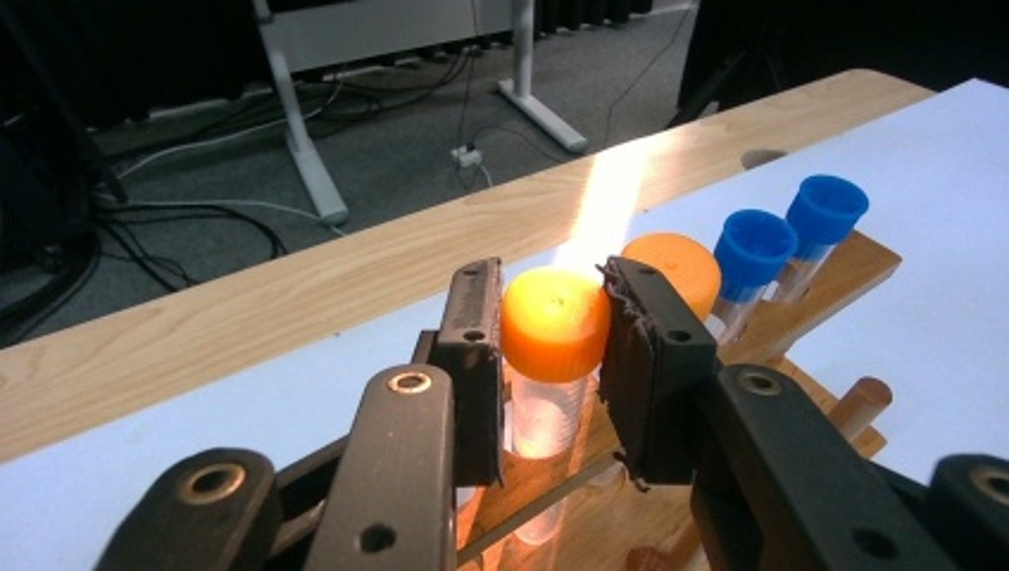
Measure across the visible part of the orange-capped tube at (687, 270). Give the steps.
True size ≈ 1.7 cm
Edge pixels: (644, 235), (716, 294)
Size in the image = √((716 − 644)² + (294 − 235)²) = 93 px
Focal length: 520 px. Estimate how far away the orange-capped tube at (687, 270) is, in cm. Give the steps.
Depth = focal length × true size / size in the image = 520 × 1.7 / 93 = 9.5 cm
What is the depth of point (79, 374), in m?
0.262
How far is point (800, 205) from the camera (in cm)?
13.1
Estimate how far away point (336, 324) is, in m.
0.286
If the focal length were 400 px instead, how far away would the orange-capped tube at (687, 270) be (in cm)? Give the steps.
Depth = focal length × true size / size in the image = 400 × 1.7 / 93 = 7.3 cm
